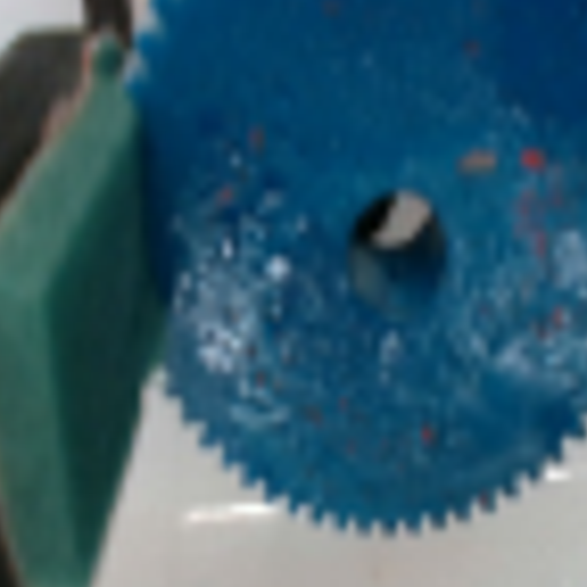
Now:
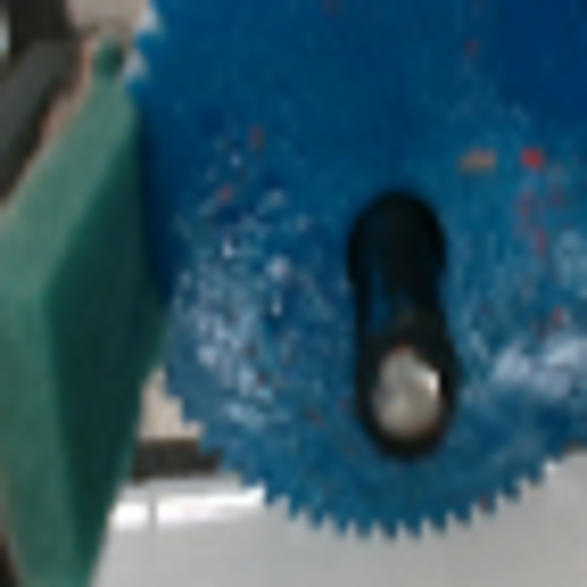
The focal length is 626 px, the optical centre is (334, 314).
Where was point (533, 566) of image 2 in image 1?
[572, 575]
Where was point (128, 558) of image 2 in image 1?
[164, 577]
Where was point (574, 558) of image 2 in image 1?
out of view
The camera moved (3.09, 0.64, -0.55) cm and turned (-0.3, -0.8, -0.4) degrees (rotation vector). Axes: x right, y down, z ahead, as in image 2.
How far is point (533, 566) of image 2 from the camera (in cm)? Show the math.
Match in image 1: (572, 575)
Lens distortion: too large to triangulate
Depth by eye ≈ 38.5 cm
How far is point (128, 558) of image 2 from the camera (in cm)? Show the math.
Match in image 1: (164, 577)
Lens distortion: too large to triangulate
Depth by eye ≈ 38.6 cm
